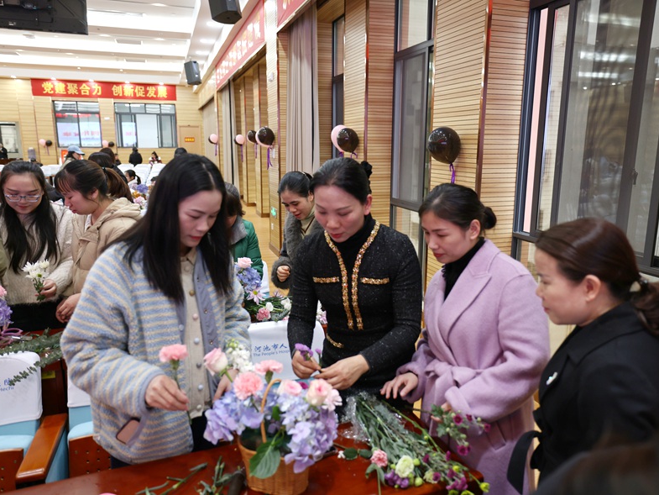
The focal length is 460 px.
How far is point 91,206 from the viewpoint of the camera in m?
2.29

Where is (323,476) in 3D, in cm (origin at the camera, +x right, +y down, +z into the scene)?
(-1, 58, 116)

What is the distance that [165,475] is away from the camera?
3.84 feet

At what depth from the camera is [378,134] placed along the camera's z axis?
190 inches

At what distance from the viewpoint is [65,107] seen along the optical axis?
58.3 ft

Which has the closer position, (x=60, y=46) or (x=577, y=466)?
(x=577, y=466)

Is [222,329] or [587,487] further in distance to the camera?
[222,329]

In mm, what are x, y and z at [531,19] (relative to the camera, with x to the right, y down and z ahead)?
(1361, -1529, 3061)

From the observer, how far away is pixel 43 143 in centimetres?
1725

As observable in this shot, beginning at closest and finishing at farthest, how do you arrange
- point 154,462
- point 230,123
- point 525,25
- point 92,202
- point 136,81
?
1. point 154,462
2. point 92,202
3. point 525,25
4. point 230,123
5. point 136,81

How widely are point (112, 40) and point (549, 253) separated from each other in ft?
50.0

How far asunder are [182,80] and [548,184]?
18.4 meters

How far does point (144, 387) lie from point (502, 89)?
291 centimetres

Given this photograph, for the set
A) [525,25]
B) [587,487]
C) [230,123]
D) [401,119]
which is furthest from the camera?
[230,123]

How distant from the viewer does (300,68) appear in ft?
20.6

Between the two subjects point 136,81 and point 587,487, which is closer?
point 587,487

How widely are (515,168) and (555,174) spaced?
10.7 inches

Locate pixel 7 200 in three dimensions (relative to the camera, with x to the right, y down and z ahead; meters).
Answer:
(-1.64, -0.24, 2.37)

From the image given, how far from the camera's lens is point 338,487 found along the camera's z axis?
1.12 m

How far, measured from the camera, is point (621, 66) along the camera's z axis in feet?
8.52

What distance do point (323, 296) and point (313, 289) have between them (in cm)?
7

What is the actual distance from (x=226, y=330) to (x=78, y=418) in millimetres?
1113

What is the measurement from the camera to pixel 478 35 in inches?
119
